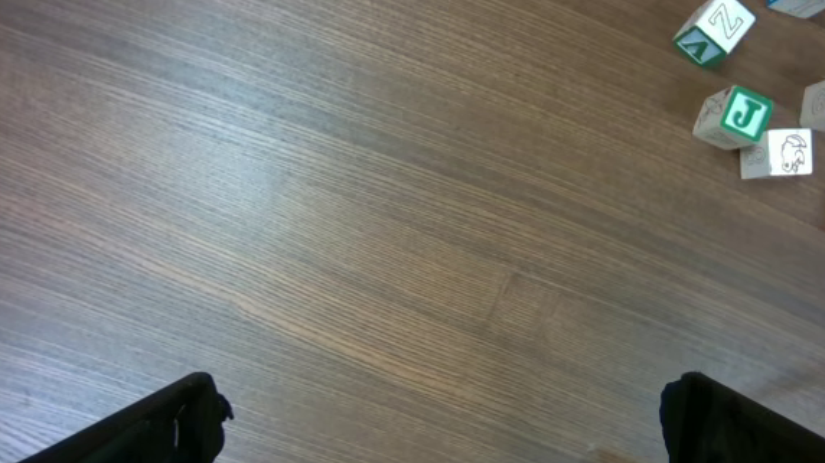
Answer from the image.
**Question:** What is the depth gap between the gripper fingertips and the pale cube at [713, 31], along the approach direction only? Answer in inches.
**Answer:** 10.3

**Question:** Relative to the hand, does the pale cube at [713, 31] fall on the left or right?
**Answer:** right

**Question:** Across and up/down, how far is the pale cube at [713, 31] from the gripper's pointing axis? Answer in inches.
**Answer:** 6.8 right, then 2.2 up

